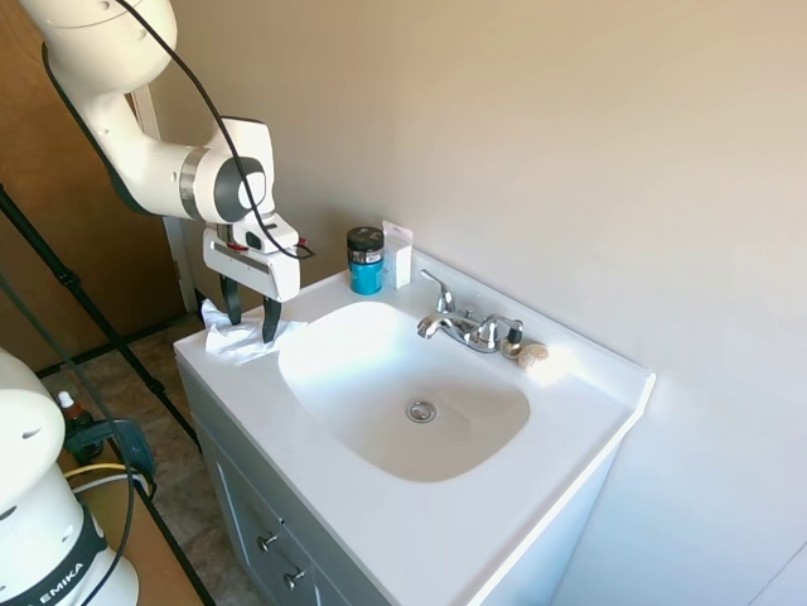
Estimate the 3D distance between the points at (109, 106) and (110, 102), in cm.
0.4
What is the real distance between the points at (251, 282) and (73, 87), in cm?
35.3
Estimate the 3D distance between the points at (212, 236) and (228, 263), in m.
0.052
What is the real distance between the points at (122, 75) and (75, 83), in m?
0.069
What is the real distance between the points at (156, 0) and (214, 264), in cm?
45.5
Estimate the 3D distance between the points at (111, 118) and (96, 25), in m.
0.172
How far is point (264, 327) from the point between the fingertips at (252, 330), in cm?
5.3
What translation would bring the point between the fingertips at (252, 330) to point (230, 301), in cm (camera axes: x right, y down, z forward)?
-3.7, -5.0, -0.6
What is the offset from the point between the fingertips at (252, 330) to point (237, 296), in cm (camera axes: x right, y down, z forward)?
-2.6, -5.8, 0.0
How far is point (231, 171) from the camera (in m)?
0.617
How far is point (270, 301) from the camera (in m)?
0.778
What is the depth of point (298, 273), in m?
0.756
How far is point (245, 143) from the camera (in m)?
0.665
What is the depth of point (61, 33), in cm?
40.9
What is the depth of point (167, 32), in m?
0.449
